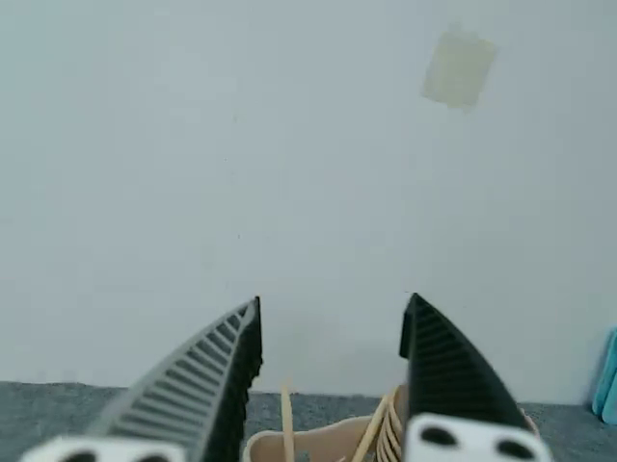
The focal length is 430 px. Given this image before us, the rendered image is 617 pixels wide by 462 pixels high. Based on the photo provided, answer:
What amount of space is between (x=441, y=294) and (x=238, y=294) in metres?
0.23

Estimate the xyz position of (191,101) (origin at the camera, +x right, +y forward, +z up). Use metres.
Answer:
(-0.098, 0.371, 0.114)

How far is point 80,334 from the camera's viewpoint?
451 mm

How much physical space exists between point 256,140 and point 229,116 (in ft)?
0.10

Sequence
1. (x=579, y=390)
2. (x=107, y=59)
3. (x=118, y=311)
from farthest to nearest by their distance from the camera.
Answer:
(x=579, y=390), (x=118, y=311), (x=107, y=59)

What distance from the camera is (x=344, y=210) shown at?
1.427 feet

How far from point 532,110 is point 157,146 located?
0.35 m

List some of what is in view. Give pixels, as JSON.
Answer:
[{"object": "chopstick", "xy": [286, 423]}]

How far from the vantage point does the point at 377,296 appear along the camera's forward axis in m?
0.49

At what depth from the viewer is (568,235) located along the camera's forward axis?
0.49 meters

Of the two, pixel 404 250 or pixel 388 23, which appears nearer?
pixel 388 23

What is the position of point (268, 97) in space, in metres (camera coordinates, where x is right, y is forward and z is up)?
(-0.033, 0.378, 0.120)

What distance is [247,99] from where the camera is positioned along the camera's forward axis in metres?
0.38

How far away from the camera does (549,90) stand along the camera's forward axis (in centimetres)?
41.0

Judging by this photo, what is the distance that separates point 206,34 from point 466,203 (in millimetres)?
295

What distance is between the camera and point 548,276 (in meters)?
0.51

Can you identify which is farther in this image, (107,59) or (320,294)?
(320,294)

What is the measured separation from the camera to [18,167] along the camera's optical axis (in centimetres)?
37.4
